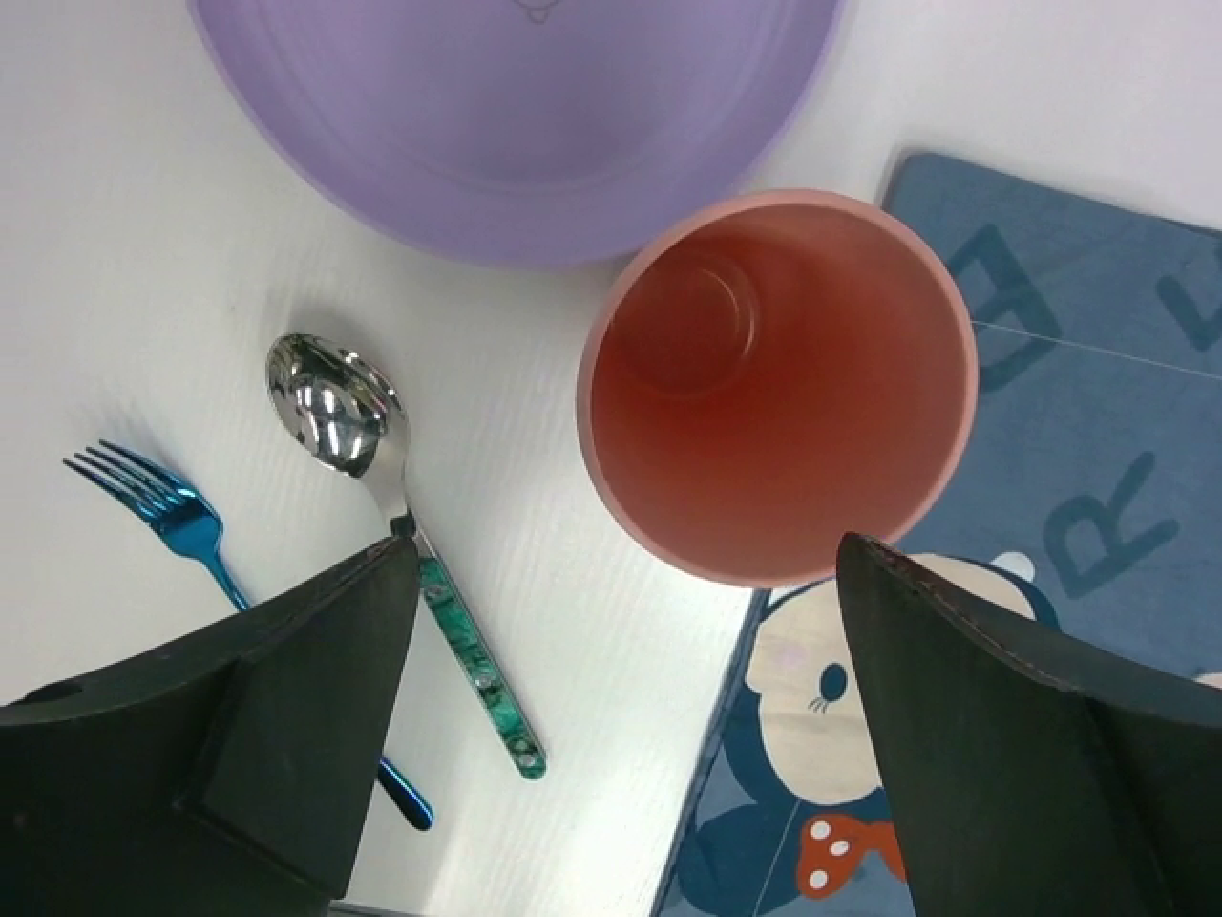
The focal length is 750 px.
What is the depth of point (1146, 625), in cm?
33.3
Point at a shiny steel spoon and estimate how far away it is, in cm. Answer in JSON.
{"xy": [340, 409], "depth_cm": 25.1}
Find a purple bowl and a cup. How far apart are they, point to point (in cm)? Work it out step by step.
Purple bowl: pixel (499, 132), depth ≈ 25.2 cm
Cup: pixel (778, 373), depth ≈ 25.7 cm
Gap in the image plane ≈ 12.5 cm
Depth gap = 25.7 - 25.2 = 0.5 cm
Total distance = sqrt(gap in the image plane^2 + depth gap^2) = sqrt(12.5^2 + 0.5^2) = 12.5 cm
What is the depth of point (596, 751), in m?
0.33
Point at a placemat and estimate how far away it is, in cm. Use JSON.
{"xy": [1083, 495], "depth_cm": 31.1}
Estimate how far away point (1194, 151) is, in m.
0.27
